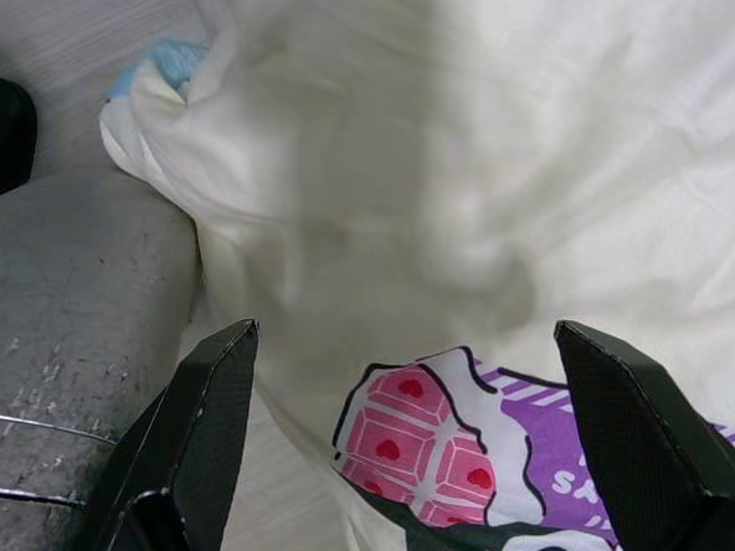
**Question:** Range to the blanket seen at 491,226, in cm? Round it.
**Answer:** 16 cm

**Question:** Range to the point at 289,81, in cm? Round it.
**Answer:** 15 cm

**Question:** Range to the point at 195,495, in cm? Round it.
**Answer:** 7 cm

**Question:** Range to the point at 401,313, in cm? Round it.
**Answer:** 18 cm

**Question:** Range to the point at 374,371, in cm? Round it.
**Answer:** 20 cm

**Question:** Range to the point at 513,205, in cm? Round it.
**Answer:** 16 cm

